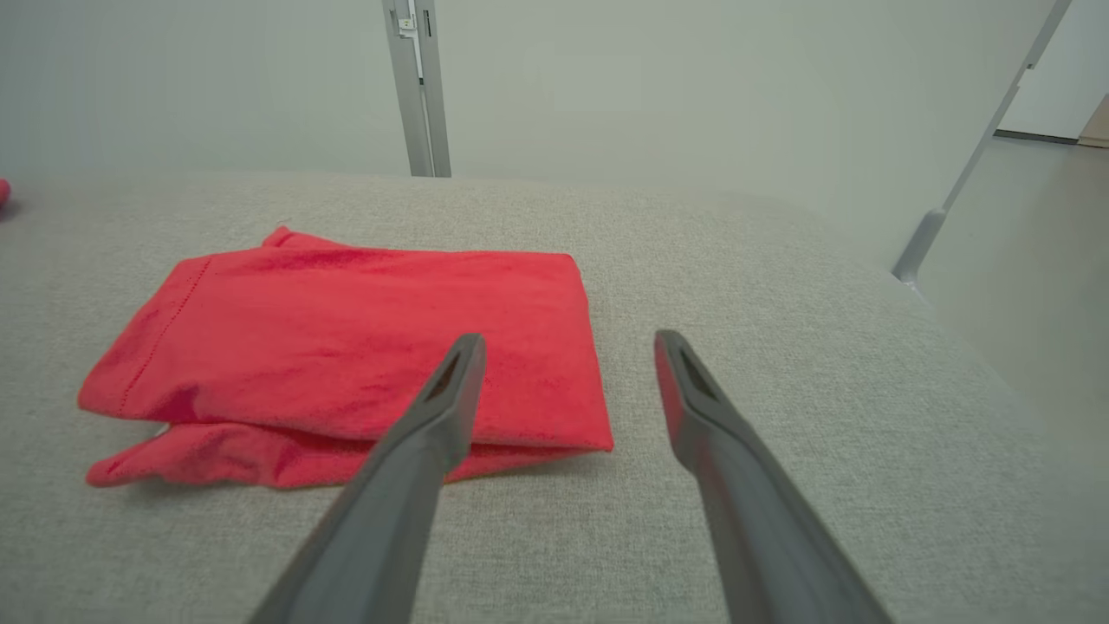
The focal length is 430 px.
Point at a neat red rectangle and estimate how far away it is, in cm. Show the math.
Location: (346, 346)
Endpoints: (95, 366), (593, 344)
Size in the image = sqrt((593 - 95)**2 + (366 - 344)**2) = 498 px
True size ~ 22.4 cm
Depth = focal length * true size / size in the image = 430 * 22.4 / 498 = 19.3 cm
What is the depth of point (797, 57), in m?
0.662
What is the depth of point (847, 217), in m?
0.825
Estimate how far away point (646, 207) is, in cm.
42.0
